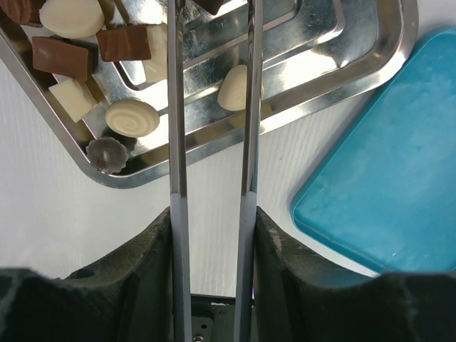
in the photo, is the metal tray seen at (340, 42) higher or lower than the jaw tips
Higher
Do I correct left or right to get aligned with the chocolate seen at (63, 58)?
left
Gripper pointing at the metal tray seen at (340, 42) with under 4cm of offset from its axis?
Nope
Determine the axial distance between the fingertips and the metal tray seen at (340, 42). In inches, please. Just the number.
5
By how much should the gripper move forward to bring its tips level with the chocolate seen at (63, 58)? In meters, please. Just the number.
0.10
